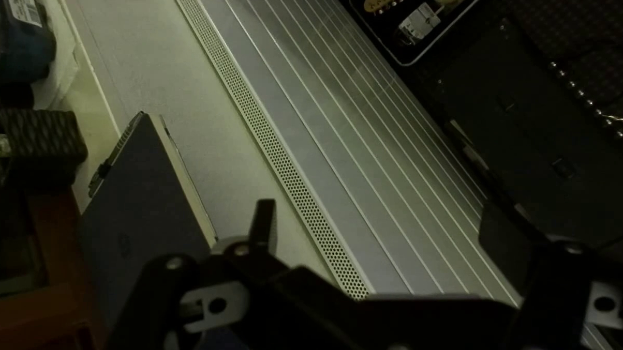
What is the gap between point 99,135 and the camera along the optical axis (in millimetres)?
422

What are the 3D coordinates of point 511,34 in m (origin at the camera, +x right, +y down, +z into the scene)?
(0.416, -0.293, 0.793)

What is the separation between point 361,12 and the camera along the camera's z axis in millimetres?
1416

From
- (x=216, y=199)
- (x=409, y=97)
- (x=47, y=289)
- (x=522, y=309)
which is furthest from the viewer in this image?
(x=409, y=97)

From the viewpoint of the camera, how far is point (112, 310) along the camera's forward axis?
0.396 m

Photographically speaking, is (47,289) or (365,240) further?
(365,240)

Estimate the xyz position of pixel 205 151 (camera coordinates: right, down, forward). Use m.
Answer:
(-0.134, -0.030, 0.478)

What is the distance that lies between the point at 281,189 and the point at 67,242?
0.863 ft

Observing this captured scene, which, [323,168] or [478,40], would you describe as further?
[478,40]

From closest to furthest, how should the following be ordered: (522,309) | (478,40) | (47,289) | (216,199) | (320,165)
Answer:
(522,309)
(47,289)
(216,199)
(320,165)
(478,40)

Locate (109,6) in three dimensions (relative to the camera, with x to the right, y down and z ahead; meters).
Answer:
(-0.282, -0.237, 0.531)

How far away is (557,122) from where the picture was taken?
0.744m

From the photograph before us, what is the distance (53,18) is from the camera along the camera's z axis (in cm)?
47.6

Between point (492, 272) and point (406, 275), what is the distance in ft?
0.966

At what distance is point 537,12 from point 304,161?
37.89 inches

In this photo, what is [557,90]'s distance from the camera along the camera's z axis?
2.438ft

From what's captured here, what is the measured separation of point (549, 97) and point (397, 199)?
1.295 ft

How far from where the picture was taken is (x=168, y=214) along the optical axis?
1.065 feet

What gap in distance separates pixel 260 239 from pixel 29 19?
0.513m

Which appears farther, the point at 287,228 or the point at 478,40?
the point at 478,40

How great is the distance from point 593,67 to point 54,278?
124.4cm

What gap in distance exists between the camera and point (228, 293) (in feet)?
0.370

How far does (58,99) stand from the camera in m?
0.479
